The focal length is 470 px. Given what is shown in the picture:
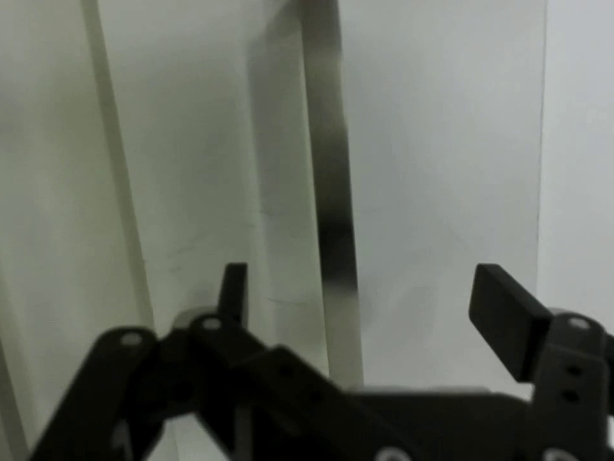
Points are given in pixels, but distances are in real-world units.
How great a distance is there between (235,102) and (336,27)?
0.052 meters

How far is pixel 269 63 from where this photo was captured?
17.4 cm

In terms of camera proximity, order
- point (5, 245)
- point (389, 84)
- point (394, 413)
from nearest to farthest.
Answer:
point (394, 413) → point (389, 84) → point (5, 245)

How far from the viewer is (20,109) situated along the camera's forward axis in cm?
20.2

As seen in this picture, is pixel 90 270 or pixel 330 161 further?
pixel 90 270

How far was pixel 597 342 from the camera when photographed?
0.116 metres

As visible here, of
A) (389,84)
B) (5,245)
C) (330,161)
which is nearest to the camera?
(330,161)

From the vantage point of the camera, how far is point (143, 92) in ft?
0.594

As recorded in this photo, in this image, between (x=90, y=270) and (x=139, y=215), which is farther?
(x=90, y=270)

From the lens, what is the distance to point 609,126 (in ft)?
0.593

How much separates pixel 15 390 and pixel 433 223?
0.219 m

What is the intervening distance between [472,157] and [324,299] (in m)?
0.080

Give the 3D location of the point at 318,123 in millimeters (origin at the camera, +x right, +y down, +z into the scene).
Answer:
(3, -35, 153)

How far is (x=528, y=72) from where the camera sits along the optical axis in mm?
178

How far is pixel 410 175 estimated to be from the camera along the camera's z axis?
0.620 ft

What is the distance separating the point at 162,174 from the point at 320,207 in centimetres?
7.1

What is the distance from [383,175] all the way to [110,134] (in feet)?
0.395

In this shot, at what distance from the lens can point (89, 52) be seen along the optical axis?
19.4 centimetres

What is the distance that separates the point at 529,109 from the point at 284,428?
0.153 metres

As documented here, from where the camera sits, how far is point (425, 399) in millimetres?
96

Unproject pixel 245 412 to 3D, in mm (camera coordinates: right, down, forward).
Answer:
(-13, 38, 97)

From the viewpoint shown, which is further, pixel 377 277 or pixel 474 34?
pixel 377 277

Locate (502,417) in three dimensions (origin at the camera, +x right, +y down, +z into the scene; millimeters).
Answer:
(37, 35, 92)
